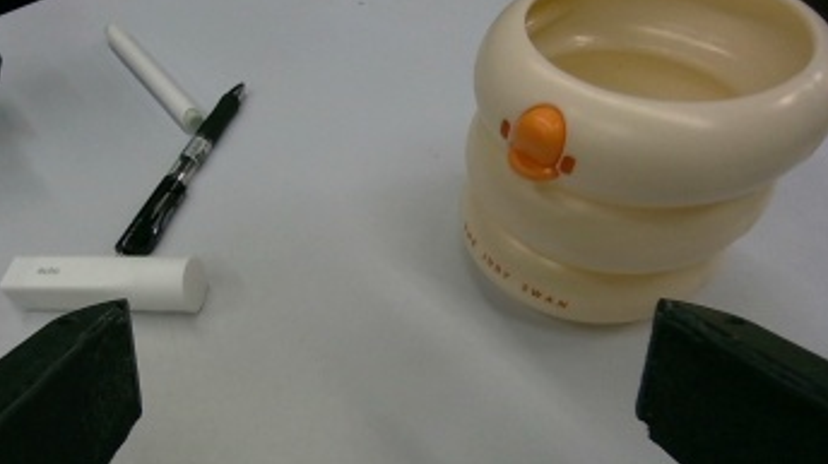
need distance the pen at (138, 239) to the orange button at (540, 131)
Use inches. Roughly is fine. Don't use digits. Seven inches
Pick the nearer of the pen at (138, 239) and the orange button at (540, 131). The orange button
